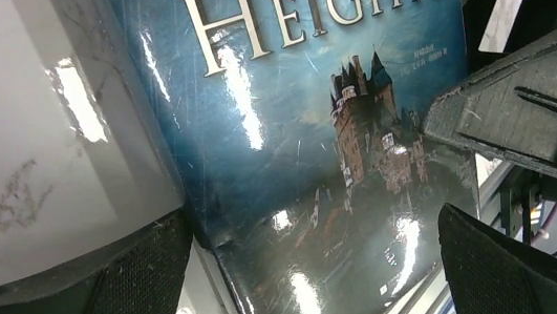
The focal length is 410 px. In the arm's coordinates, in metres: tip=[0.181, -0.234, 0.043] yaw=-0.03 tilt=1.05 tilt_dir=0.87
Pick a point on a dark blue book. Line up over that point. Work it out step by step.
Dark blue book: at (295, 36)
Going straight down, the gripper lands at: (304, 212)
Error right in the image ≈ -0.008 m
Error up in the image ≈ 0.062 m
Image right, in the arm's axes = (cos(yaw), sin(yaw)) = (cos(-0.03), sin(-0.03)) = (1.000, -0.030)
Image up, in the arm's axes = (-sin(yaw), cos(yaw)) = (0.030, 1.000)
Move = error right × image right + error up × image up = -0.008 × (1.000, -0.030) + 0.062 × (0.030, 1.000) = (-0.006, 0.062) m
Goal = tip + move = (0.181, -0.234) + (-0.006, 0.062) = (0.175, -0.172) m
Distance to move = √((-0.006)² + 0.062²) = 0.062 m
Lined up to begin with (within 0.02 m)? 0.062 ≥ 0.02, so no
